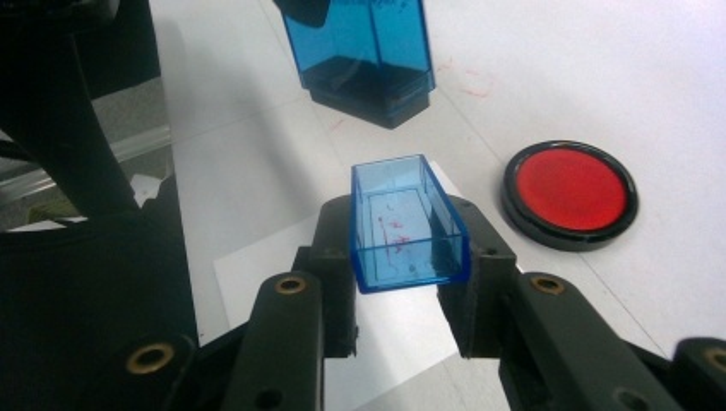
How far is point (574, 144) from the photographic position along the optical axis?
0.217 meters

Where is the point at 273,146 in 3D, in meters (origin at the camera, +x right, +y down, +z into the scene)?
(-0.062, -0.041, 0.259)

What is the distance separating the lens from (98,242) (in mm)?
257

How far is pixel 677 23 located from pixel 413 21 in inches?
12.42

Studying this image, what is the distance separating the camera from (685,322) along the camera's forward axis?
172 millimetres

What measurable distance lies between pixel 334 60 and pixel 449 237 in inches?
2.70

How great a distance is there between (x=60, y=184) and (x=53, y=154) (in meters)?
0.049

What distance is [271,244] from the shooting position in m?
0.217

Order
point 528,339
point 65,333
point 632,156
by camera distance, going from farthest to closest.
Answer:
point 632,156
point 65,333
point 528,339

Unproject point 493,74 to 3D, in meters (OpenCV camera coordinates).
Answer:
(0.099, -0.098, 0.279)

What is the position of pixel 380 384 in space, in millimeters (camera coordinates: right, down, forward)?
(9, 83, 170)

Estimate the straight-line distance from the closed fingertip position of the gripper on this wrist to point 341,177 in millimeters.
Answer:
131

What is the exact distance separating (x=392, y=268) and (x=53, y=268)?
23.6 cm

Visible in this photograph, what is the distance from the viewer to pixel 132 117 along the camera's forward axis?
49.61 inches

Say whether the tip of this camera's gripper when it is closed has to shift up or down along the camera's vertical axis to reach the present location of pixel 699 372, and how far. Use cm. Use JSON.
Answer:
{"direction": "down", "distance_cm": 1.8}

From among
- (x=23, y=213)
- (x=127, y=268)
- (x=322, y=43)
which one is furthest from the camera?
(x=23, y=213)

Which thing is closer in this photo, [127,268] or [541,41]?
[127,268]

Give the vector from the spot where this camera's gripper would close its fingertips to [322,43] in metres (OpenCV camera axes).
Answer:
(-0.021, -0.056, 0.001)

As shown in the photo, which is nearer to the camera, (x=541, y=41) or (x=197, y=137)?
(x=197, y=137)

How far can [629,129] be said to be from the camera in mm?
238

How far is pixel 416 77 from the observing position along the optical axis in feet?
0.361

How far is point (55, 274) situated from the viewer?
21.5 cm

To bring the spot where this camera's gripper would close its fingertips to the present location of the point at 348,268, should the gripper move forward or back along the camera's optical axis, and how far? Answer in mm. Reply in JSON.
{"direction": "back", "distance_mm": 35}

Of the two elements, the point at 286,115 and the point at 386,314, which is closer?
the point at 386,314

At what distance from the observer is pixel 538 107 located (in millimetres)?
256

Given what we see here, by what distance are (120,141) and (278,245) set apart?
4.137 feet

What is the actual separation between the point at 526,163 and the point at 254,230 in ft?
0.542
